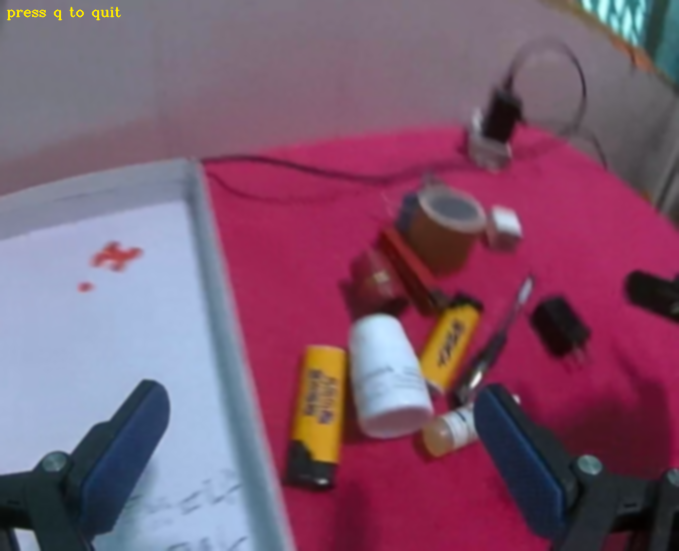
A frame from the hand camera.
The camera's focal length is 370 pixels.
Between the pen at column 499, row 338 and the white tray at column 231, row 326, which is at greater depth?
The pen.
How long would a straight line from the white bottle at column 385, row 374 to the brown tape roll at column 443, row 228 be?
Around 117 millimetres.
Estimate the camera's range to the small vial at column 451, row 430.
Around 169 millimetres.
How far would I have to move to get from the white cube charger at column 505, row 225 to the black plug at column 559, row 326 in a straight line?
Around 105 millimetres.
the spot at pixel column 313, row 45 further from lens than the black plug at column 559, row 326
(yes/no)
Yes.
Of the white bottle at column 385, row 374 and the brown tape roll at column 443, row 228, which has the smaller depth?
The white bottle.
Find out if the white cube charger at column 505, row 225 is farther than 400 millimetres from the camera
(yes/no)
No.
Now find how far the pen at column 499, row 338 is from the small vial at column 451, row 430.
Around 84 millimetres.
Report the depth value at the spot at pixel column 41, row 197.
Around 237 millimetres.
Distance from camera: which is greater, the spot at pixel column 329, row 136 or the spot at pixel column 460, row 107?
The spot at pixel column 460, row 107.
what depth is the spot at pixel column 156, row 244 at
Around 260 millimetres.
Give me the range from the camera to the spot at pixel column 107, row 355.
Around 187 millimetres.
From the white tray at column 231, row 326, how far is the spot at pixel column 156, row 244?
Around 134 millimetres.
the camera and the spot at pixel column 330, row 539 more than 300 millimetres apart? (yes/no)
No.
